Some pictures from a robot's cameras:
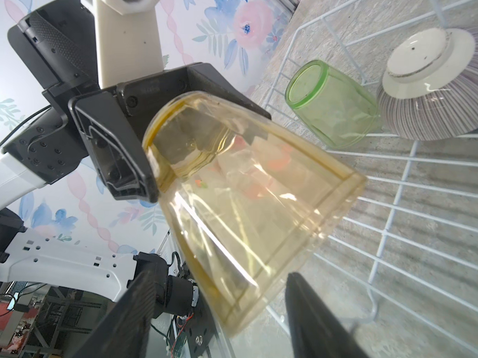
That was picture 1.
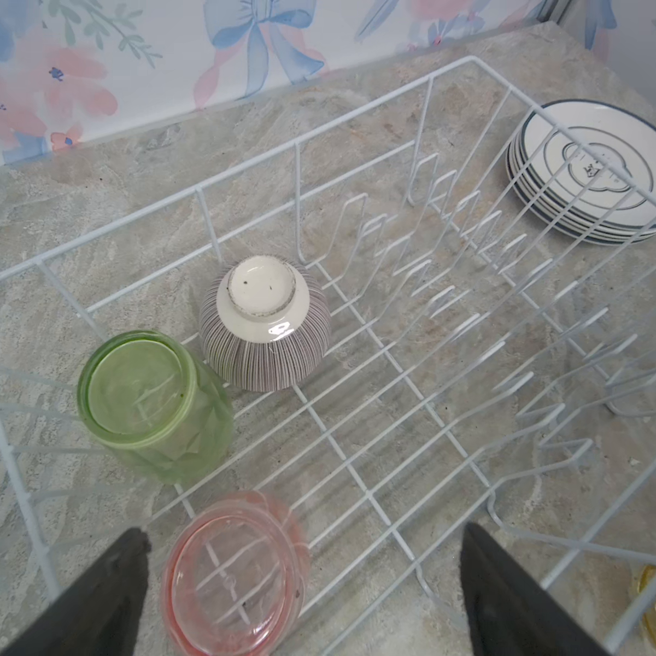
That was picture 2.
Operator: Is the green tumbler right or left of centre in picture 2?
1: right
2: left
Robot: 2
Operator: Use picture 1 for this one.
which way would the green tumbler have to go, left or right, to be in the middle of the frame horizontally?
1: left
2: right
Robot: 1
